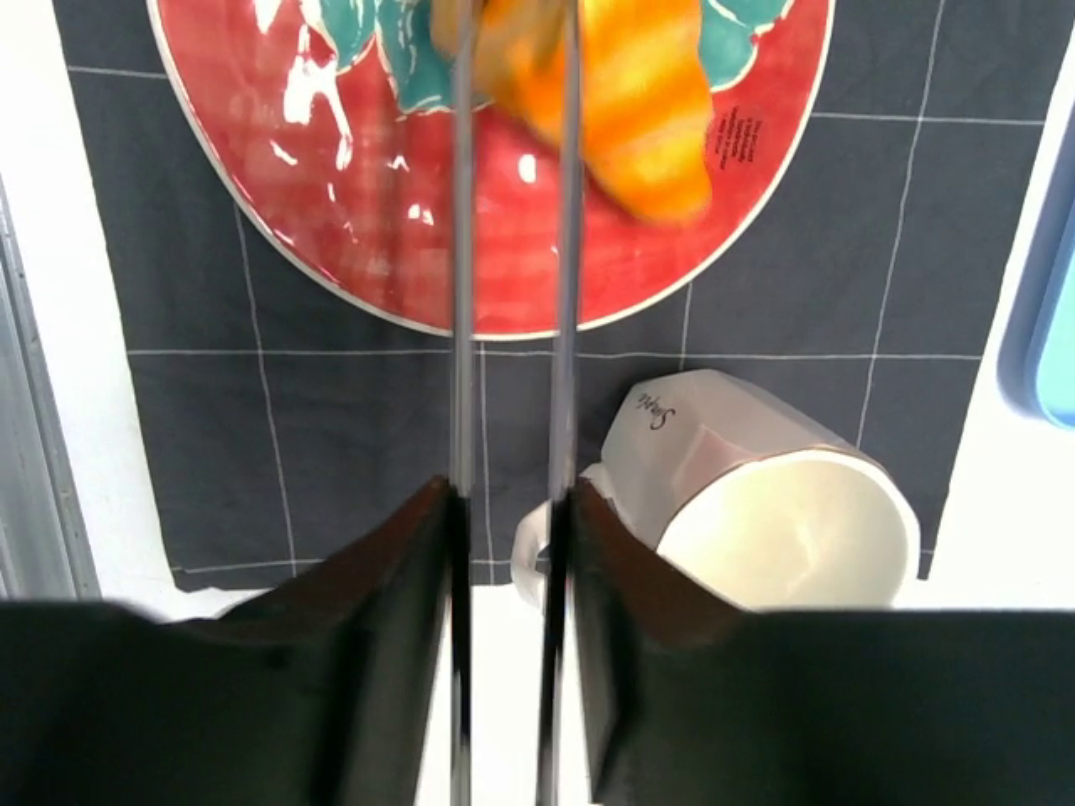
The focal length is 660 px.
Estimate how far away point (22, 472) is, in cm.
26.9
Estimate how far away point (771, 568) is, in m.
0.232
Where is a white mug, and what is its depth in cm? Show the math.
Position in the image: (781, 521)
Opposite edges: (617, 415), (907, 597)
Size in pixels = √((907 − 617)² + (597 − 415)²) = 342 px
True size ≈ 11.6 cm
Distance from the camera = focal length × true size ÷ size in pixels = 660 × 11.6 ÷ 342 = 22.4 cm
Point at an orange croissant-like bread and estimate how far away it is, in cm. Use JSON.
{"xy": [637, 98], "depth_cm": 18.7}
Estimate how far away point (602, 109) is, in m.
0.189
